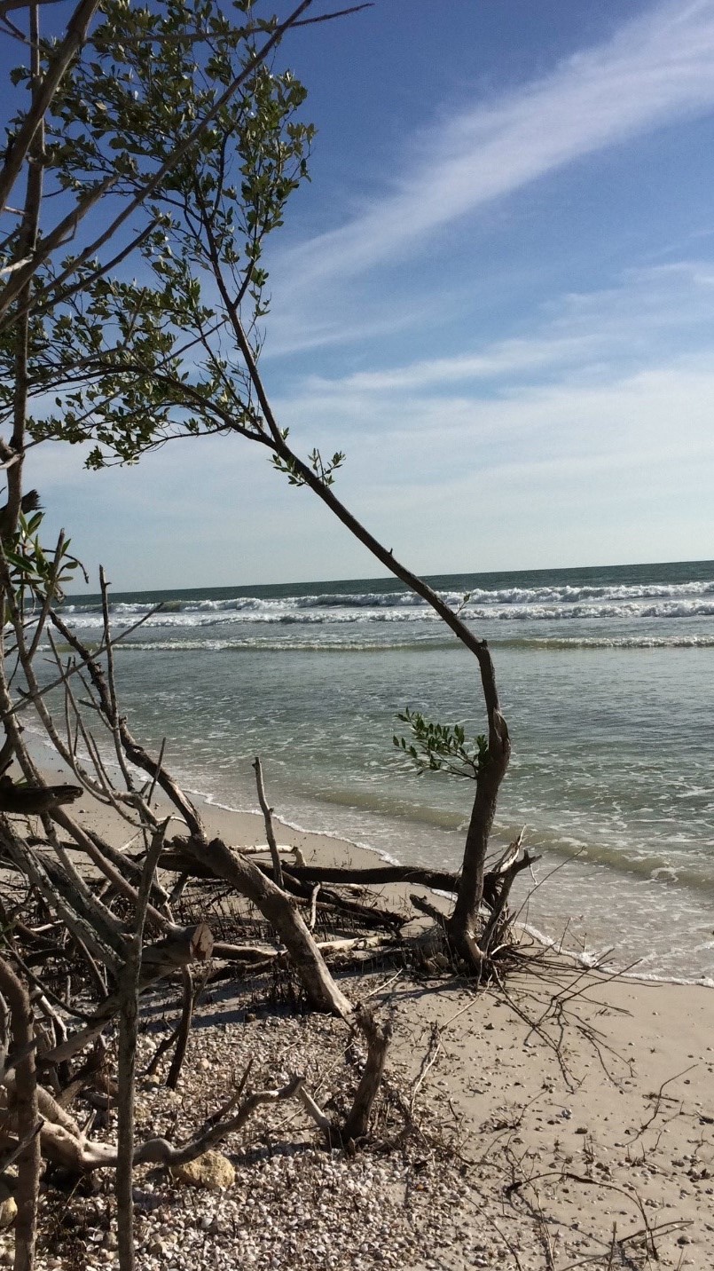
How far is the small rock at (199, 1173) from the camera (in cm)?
298.8
